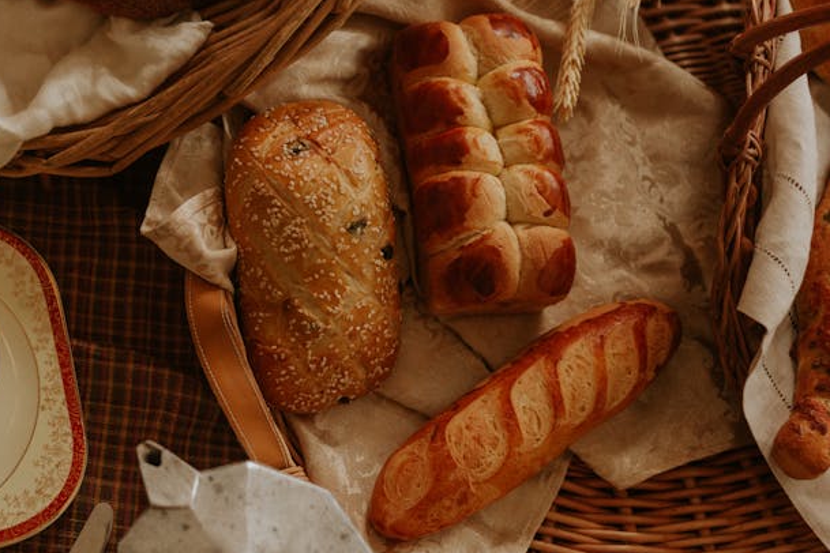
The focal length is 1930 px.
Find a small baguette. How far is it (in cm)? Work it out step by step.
Pixel: (522, 418)
Edges: (372, 525), (672, 311)
Size in pixels = √((672 − 372)² + (525 − 311)²) = 369 px
Actual size ≈ 19.3 cm
Depth = focal length × actual size / size in pixels = 1930 × 19.3 / 369 = 100.9 cm
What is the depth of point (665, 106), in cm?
111.0
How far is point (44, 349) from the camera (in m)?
1.015
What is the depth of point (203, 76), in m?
0.974
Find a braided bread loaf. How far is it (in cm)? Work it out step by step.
Pixel: (481, 166)
Edges: (459, 22), (506, 308)
Size in pixels = √((506 − 459)² + (308 − 22)²) = 290 px
Actual size ≈ 15.6 cm
Depth = focal length × actual size / size in pixels = 1930 × 15.6 / 290 = 103.8 cm
